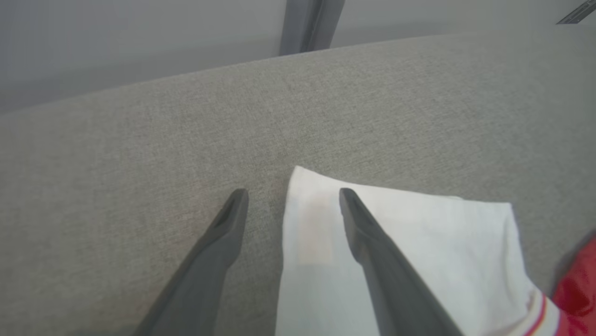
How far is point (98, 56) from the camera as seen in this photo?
0.986ft

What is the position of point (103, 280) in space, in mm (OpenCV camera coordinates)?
(-82, 43, 93)

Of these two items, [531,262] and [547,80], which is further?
[547,80]

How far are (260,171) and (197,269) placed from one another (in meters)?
0.066

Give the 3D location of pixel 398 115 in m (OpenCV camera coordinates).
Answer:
(0.071, -0.044, 0.158)

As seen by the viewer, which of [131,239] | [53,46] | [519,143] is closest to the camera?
[131,239]

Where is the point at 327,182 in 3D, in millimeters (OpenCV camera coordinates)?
(16, 2, 127)

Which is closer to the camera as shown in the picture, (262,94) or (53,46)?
(262,94)

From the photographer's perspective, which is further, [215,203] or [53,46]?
[53,46]

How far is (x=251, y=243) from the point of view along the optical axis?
11.1 centimetres

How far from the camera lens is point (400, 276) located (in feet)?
0.210

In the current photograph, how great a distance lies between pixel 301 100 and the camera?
5.88 inches

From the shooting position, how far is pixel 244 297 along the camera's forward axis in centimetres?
10.2

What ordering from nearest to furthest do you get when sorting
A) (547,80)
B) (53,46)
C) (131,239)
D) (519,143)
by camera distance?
(131,239) → (519,143) → (547,80) → (53,46)

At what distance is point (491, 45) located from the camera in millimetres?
234

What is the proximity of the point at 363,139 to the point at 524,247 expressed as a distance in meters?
0.118

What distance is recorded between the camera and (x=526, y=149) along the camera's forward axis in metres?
0.169

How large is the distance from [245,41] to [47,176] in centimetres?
35.0

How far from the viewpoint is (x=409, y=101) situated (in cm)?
16.6

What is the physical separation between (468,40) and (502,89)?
71mm

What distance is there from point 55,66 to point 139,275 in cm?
37.2

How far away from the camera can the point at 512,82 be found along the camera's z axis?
206 millimetres

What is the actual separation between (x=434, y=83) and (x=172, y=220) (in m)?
0.209
